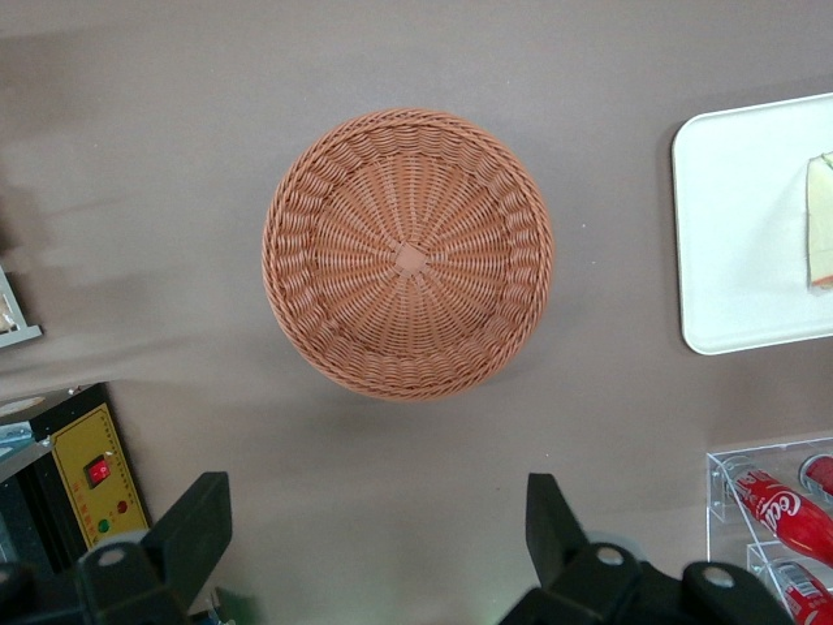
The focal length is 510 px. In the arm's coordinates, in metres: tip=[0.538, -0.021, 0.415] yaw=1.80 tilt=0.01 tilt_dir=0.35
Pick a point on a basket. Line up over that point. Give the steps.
Basket: pixel (409, 248)
Where the gripper would land: (406, 304)
Gap right in the picture ≈ 0.004 m
Gap up in the picture ≈ 0.062 m
Picture right, in the arm's axes = (cos(yaw), sin(yaw)) = (cos(1.80), sin(1.80)) = (-0.227, 0.974)
Picture up, in the arm's axes = (-sin(yaw), cos(yaw)) = (-0.974, -0.227)
Move = gap right * picture right + gap up * picture up = 0.004 * (-0.227, 0.974) + 0.062 * (-0.974, -0.227) = (-0.061, -0.010) m
New position = tip + move = (0.538, -0.021) + (-0.061, -0.010) = (0.477, -0.031) m
Length of the move = sqrt((-0.061)^2 + (-0.010)^2) = 0.062 m
Already lined up (within 0.02 m)? 0.062 >= 0.02, so no
